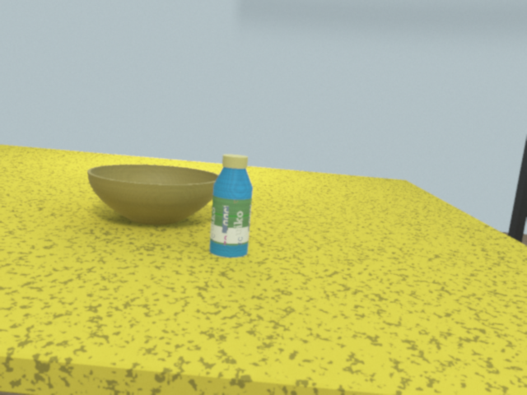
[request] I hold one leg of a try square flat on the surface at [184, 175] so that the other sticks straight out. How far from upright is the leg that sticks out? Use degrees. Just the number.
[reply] 73
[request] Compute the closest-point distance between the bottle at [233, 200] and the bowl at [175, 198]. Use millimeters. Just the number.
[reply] 59
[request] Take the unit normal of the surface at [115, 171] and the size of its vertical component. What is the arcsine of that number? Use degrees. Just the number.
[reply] 13
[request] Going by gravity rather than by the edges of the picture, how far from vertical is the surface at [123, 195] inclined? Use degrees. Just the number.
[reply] 24
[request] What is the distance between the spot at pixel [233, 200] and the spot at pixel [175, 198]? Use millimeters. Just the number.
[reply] 111
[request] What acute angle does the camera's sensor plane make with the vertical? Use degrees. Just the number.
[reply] 11
